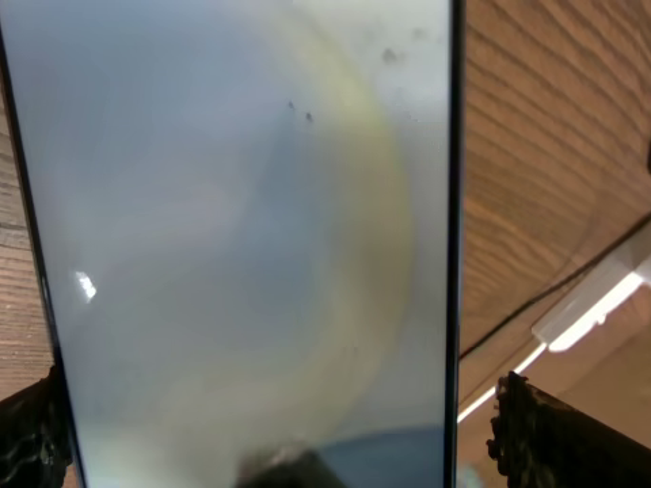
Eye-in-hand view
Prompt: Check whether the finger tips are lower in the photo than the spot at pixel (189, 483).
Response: no

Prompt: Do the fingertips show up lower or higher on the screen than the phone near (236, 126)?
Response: lower

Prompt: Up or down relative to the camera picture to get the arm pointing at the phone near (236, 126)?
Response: up

